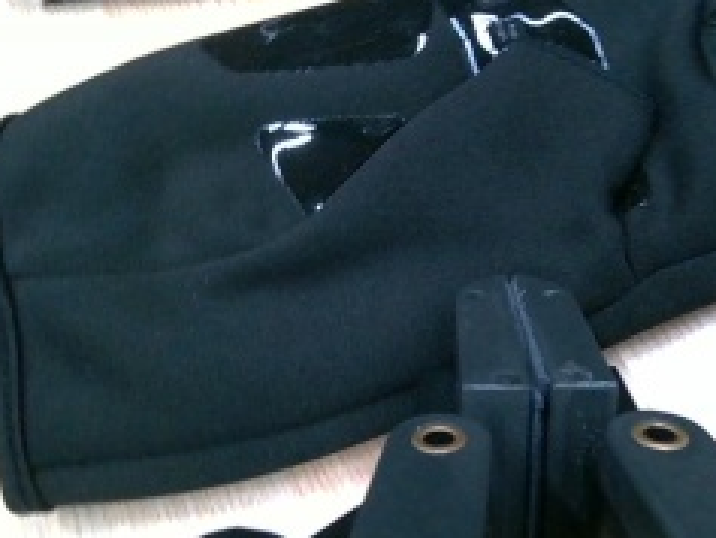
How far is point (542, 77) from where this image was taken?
5.66 inches

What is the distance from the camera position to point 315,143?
146 mm

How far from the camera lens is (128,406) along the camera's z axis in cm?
11.2

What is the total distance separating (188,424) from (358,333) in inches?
1.22

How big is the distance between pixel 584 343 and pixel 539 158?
64mm

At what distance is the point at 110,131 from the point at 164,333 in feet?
0.184

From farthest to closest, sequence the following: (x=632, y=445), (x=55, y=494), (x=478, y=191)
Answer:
(x=478, y=191), (x=55, y=494), (x=632, y=445)

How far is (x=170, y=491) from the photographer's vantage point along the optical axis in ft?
0.353

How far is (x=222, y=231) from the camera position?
13.5 centimetres

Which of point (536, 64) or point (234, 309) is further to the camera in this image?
point (536, 64)

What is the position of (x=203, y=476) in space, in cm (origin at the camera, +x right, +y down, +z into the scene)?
(-2.4, 3.3, 10.8)

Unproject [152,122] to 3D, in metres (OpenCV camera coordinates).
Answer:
(-0.044, -0.032, 0.151)

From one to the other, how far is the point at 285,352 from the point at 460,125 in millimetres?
59

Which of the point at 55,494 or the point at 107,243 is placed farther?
the point at 107,243

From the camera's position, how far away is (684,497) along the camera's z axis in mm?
56

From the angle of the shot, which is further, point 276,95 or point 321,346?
point 276,95

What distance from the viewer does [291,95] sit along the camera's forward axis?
0.504ft

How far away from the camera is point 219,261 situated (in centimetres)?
12.7

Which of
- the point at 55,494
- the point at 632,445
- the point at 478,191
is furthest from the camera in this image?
the point at 478,191

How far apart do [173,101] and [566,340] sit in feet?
0.355

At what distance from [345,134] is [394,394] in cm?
6.1

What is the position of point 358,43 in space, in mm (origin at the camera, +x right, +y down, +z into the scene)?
(1, -54, 161)

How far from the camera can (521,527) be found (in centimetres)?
7.7
